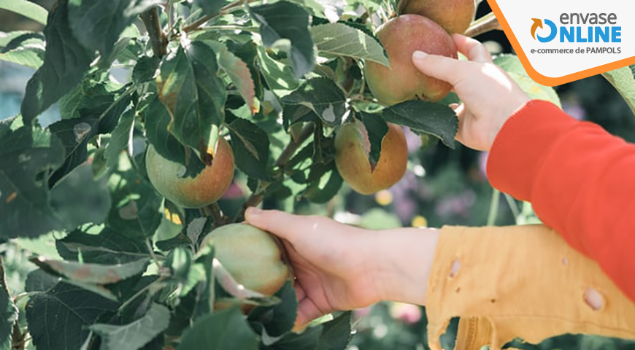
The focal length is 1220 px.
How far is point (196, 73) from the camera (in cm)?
96.6
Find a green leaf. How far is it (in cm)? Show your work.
Position in the image: (92, 270)
Edge pixels: (31, 260), (144, 270)
Span in pixels = √((144 - 31)² + (270 - 260)²) = 113 px
True span ≈ 8.5 cm
Distance = focal length × true span / span in pixels = 1220 × 8.5 / 113 = 91.8 cm
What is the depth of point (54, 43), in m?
0.949
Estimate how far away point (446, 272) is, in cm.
102.2
